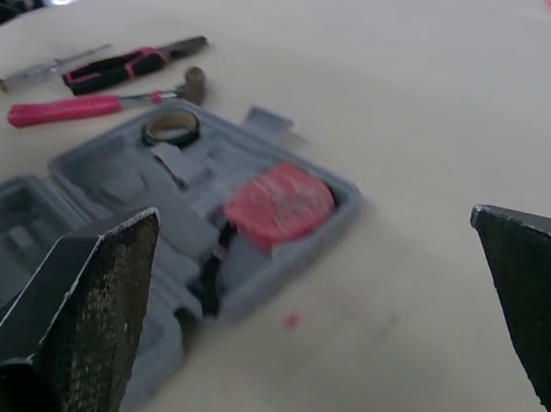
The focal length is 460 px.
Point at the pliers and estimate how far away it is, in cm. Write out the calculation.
Position in the image: (109, 71)
Opposite edges: (67, 86), (205, 40)
Size in pixels = sqrt((205 - 67)^2 + (86 - 40)^2) = 145 px
Physical size ≈ 15.4 cm
Distance = focal length * physical size / size in pixels = 460 * 15.4 / 145 = 48.9 cm
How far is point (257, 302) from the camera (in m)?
0.228
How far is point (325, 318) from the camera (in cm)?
22.6
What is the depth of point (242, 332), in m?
0.223
